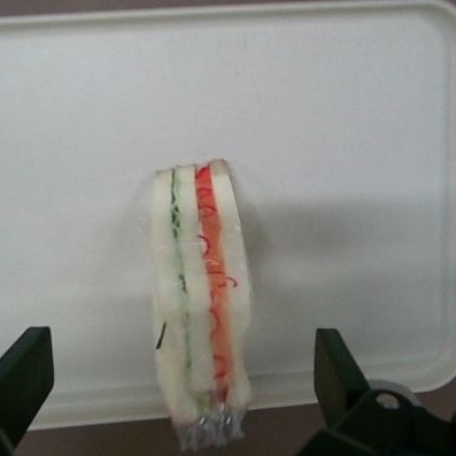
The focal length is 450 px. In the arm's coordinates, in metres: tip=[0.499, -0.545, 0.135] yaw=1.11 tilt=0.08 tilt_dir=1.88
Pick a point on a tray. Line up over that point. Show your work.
Tray: at (22, 139)
Going straight down, the gripper lands at: (188, 274)
Gap right in the image ~ -0.104 m
Gap up in the image ~ 0.073 m
Image right, in the arm's axes = (cos(yaw), sin(yaw)) = (cos(1.11), sin(1.11)) = (0.445, 0.896)
Image up, in the arm's axes = (-sin(yaw), cos(yaw)) = (-0.896, 0.445)
Move = gap right * image right + gap up * image up = -0.104 * (0.445, 0.896) + 0.073 * (-0.896, 0.445) = (-0.112, -0.061) m
Goal = tip + move = (0.499, -0.545) + (-0.112, -0.061) = (0.387, -0.606) m
Length of the move = sqrt((-0.112)**2 + (-0.061)**2) = 0.128 m
Lined up already (within 0.02 m)? 0.128 >= 0.02, so no
